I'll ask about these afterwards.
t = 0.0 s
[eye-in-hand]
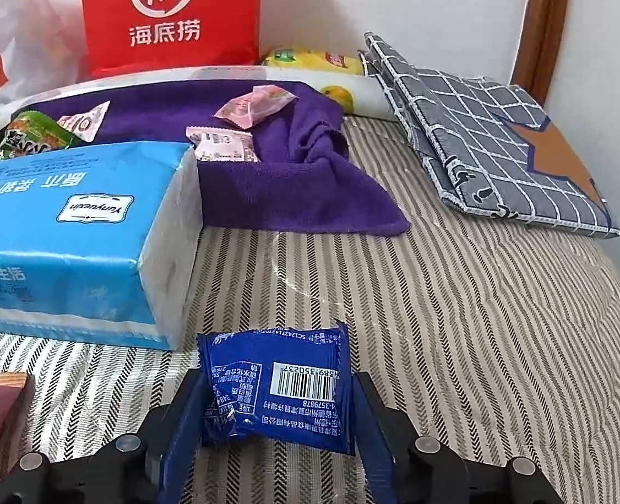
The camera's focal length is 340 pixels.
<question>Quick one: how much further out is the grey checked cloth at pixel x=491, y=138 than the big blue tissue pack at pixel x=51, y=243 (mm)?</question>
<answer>225mm.</answer>
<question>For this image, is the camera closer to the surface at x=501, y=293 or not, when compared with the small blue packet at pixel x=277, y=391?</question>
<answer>No.</answer>
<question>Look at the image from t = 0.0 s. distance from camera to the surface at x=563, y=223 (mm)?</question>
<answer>244mm.</answer>
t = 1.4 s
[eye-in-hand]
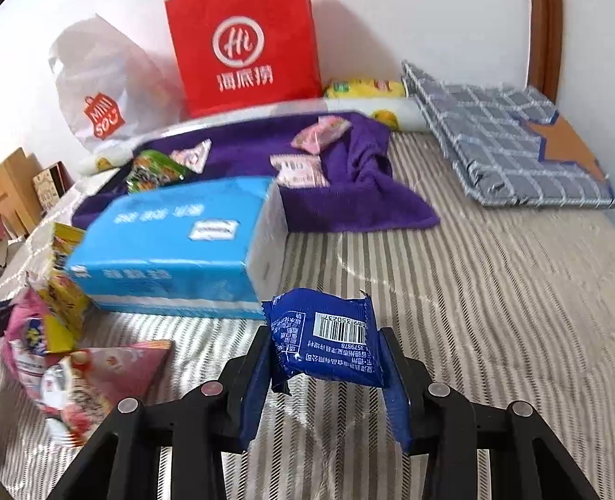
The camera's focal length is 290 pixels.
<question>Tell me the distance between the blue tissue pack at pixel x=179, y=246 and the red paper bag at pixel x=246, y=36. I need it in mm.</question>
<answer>372mm.</answer>
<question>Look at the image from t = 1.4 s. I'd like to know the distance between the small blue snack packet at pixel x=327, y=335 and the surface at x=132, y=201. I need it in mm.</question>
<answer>186mm.</answer>
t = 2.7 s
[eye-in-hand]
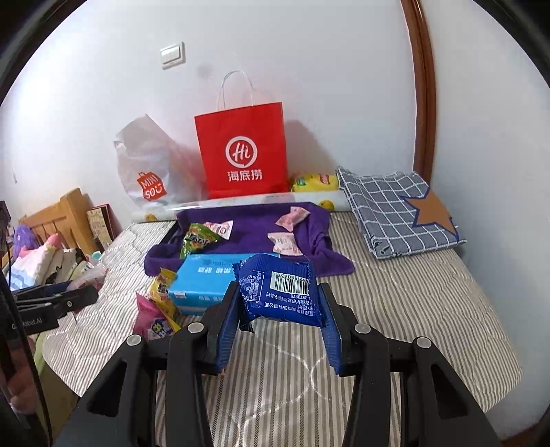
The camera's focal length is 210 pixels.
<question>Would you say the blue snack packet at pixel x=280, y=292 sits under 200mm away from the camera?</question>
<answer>Yes.</answer>
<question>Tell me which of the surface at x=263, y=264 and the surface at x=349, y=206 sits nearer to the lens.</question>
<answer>The surface at x=263, y=264.</answer>
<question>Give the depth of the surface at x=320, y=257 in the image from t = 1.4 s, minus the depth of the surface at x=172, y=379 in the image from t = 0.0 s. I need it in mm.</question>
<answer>95mm.</answer>
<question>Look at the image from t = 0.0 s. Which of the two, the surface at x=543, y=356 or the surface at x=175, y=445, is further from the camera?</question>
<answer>The surface at x=543, y=356.</answer>
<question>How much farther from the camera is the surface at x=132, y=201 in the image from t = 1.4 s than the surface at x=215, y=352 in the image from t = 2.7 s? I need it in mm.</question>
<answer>131mm.</answer>
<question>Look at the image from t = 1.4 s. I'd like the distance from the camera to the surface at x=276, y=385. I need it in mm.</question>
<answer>98mm.</answer>
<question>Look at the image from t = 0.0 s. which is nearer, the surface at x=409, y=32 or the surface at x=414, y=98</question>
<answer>The surface at x=414, y=98.</answer>
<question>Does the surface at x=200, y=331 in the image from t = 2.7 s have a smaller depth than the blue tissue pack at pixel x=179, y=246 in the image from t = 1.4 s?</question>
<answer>Yes.</answer>
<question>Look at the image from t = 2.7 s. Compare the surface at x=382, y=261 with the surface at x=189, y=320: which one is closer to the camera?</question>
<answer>The surface at x=189, y=320.</answer>
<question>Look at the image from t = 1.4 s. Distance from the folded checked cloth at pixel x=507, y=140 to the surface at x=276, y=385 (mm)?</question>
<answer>368mm.</answer>
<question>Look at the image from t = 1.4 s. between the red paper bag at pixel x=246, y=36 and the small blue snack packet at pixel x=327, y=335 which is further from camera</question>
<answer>The red paper bag.</answer>
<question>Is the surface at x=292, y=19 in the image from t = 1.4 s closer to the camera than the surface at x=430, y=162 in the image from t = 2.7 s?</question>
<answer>Yes.</answer>
